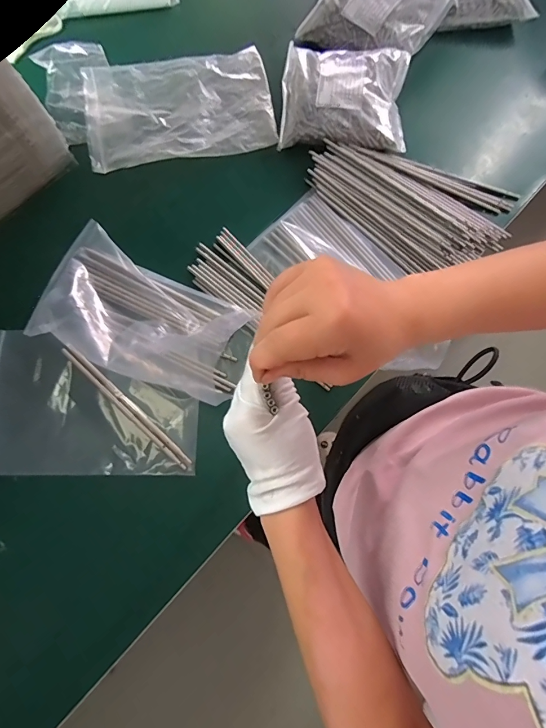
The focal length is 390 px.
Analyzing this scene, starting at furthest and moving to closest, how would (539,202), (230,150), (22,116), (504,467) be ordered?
(539,202)
(230,150)
(22,116)
(504,467)

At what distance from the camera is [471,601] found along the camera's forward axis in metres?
0.204

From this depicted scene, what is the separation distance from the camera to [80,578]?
1.228m

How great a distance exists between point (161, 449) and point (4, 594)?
98.4 cm

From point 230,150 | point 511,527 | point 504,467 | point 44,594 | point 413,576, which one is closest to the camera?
point 511,527

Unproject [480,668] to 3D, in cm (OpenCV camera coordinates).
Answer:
(9.7, 14.2, 18.1)

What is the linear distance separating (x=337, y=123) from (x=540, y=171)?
0.321 meters

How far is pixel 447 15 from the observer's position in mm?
634

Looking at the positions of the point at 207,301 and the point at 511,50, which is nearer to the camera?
the point at 207,301

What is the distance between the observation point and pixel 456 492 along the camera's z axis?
0.285m

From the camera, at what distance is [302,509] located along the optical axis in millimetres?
291

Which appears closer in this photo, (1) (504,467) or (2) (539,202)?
(1) (504,467)

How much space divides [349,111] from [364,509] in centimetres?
55.8

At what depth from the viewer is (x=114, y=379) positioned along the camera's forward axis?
54.3cm

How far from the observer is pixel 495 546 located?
0.209 meters

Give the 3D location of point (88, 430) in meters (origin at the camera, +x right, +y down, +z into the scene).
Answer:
(-0.250, 0.091, 0.534)

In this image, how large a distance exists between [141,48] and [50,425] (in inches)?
26.39

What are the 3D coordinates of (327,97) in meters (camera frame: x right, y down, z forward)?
(0.082, -0.396, 0.592)

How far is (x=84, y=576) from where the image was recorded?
1.224m

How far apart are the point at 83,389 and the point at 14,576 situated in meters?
0.961

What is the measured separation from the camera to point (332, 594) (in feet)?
0.906

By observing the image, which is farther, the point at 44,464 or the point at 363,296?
the point at 44,464

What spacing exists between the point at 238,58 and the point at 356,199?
0.316 m
